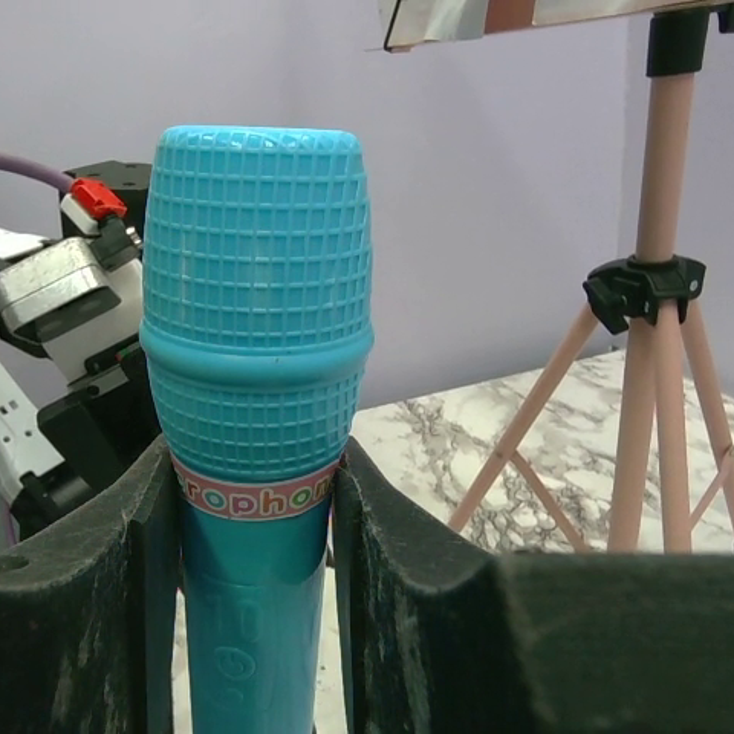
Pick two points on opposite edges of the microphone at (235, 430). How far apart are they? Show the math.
Actual span ≈ 3.5 cm
Endpoints: (162, 430), (349, 430)
Span in the image = 349 − 162 = 187 px
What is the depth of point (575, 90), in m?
0.796
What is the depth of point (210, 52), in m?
0.686
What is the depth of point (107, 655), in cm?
7.2
